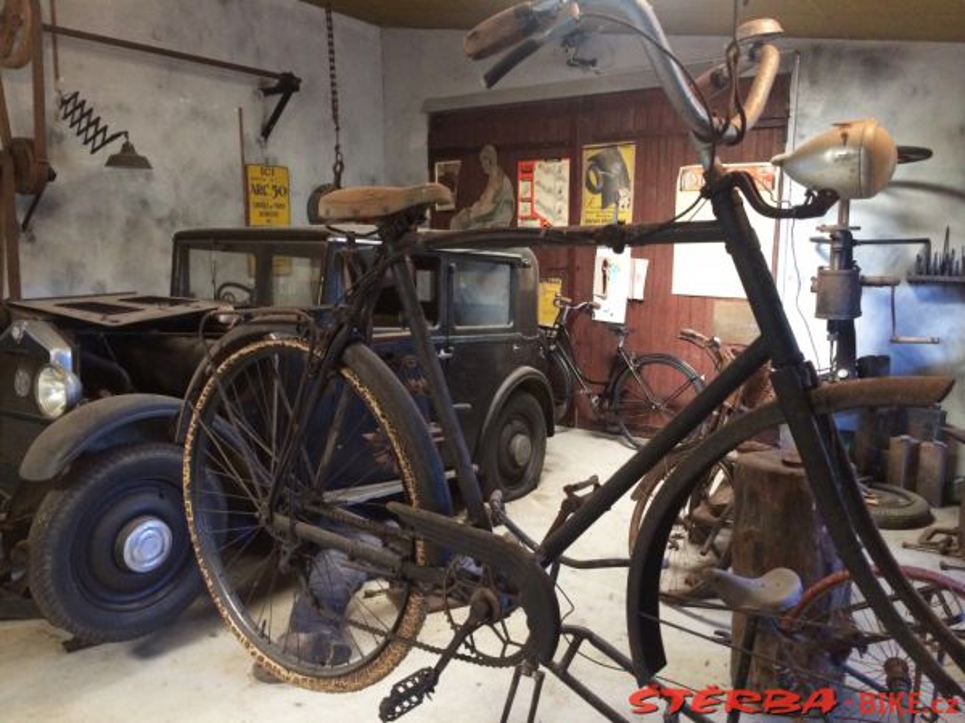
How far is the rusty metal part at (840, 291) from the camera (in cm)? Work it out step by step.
Edges: (837, 269), (837, 320)
Actual size ≈ 26.5 cm
Size in the image = 320 - 269 = 51 px
Focal length ≈ 720 px
Depth = focal length * actual size / size in the image = 720 * 26.5 / 51 = 374.1 cm
